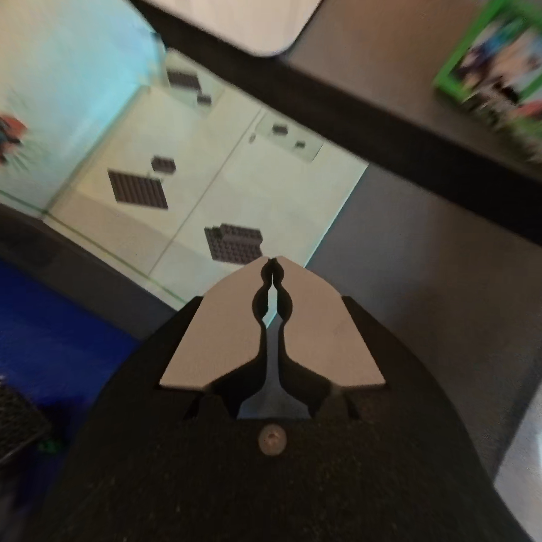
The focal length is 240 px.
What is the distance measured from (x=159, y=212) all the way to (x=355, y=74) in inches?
7.90

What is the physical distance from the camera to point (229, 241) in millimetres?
185

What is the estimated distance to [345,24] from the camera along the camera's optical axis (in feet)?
0.686

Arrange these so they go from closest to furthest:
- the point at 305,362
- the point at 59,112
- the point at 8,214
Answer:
the point at 305,362 → the point at 59,112 → the point at 8,214

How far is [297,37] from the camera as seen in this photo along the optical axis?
0.209m

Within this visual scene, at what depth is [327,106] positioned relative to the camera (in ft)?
0.656

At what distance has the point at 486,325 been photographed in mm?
172

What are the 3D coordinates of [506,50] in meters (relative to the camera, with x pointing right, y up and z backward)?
(0.153, 0.143, -0.154)

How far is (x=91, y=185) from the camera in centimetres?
19.3

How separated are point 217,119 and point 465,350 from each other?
26.3 centimetres

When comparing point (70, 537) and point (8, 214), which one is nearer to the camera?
point (70, 537)

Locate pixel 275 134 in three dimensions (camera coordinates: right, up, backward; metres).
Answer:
(0.004, 0.112, -0.196)

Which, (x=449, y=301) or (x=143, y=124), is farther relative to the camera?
(x=143, y=124)

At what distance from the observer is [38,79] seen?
169mm

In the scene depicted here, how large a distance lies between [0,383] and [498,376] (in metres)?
0.346

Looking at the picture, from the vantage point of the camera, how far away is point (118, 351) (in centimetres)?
17.9

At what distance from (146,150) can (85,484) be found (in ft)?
0.706

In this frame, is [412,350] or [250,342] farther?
[412,350]

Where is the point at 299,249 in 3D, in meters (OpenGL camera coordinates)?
(0.022, 0.017, -0.183)

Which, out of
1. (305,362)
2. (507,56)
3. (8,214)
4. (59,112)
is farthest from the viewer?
(8,214)

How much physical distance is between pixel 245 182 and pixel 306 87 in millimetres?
99

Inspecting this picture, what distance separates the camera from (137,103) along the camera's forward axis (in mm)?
201

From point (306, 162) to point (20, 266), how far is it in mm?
244
